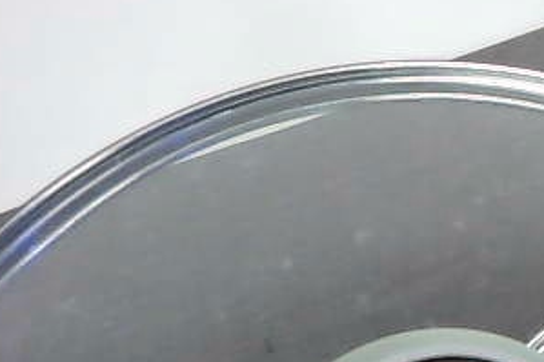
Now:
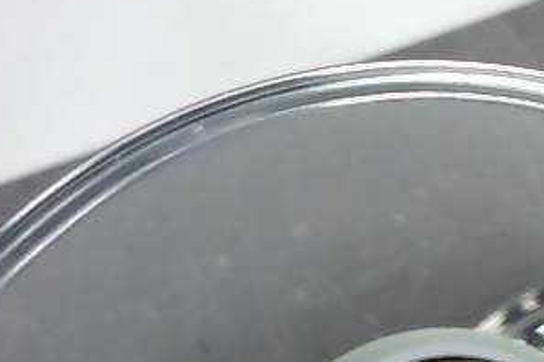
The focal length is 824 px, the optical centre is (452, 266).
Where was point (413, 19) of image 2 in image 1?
[474, 28]
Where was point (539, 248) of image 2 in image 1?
out of view
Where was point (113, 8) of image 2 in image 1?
[185, 19]
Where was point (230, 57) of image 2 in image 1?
[294, 66]
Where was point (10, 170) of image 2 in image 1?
hidden
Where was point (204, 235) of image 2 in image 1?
[268, 240]
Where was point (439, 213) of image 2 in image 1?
[497, 222]
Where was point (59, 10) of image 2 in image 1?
[134, 21]
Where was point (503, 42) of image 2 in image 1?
out of view
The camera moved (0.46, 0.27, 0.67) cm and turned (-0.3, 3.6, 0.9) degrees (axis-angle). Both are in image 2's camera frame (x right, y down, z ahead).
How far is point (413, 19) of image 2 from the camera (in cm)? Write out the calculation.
Same point in image 1: (474, 28)
Lens distortion: small
Without the rotation = (474, 28) rotated by (0.3, -3.6, -0.9) degrees = (418, 23)
Disparity in x = 418 − 413 = 5 px, too small to triangulate
Depth ≈ 80.9 cm
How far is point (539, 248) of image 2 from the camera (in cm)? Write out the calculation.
Same point in image 1: out of view, so can't triangulate
Depth ≈ 61.1 cm
